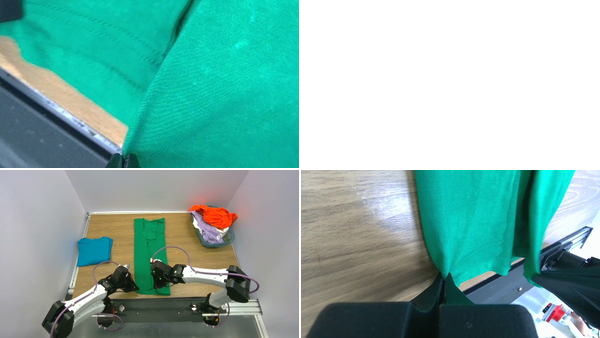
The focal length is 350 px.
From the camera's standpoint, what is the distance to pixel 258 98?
0.161 metres

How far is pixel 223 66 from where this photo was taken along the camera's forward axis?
0.517 feet

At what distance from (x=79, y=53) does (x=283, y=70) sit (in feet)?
0.349

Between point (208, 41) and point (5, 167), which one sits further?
point (5, 167)

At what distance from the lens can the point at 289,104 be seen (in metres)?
0.160

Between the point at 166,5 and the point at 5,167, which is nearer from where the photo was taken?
the point at 166,5

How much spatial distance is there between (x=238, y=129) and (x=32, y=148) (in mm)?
155

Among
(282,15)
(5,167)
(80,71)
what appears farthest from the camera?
(5,167)

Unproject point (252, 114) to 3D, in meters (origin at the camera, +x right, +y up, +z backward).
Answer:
(0.048, -0.014, -0.164)

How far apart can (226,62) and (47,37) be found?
102 millimetres

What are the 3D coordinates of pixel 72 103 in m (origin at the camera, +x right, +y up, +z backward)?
(-0.050, -0.013, -0.222)

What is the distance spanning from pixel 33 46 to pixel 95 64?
0.041 m

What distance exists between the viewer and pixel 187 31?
15.7 cm

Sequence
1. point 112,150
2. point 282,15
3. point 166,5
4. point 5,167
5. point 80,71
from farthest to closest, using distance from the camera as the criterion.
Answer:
point 5,167
point 112,150
point 80,71
point 166,5
point 282,15

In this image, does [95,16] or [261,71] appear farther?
[95,16]

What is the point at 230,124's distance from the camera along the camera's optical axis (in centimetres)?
16.5

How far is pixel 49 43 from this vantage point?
0.199 metres

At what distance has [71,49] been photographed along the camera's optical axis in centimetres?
19.6

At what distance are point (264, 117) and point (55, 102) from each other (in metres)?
0.131

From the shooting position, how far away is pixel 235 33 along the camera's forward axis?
0.156m

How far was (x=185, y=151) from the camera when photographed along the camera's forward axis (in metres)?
0.166

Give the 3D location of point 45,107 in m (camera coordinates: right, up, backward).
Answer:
(-0.072, -0.017, -0.240)
